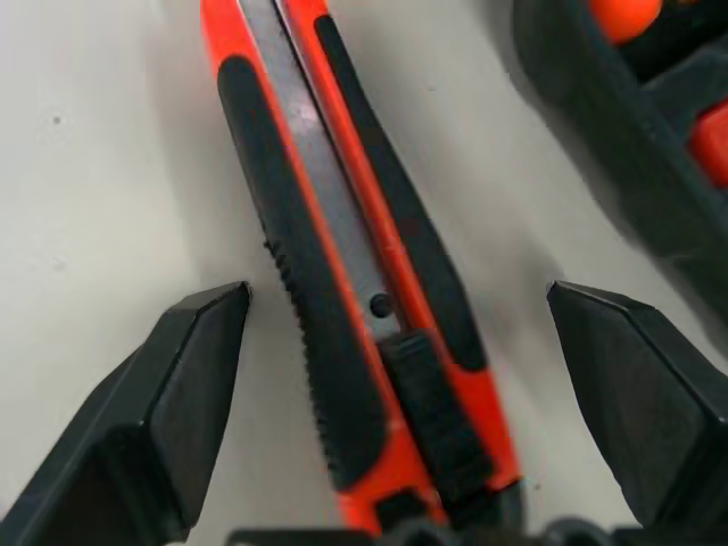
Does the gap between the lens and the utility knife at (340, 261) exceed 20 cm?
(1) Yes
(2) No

2

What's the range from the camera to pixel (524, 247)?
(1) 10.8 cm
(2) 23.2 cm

1

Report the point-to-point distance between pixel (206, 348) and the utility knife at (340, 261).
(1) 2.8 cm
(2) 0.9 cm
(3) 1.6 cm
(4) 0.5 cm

1

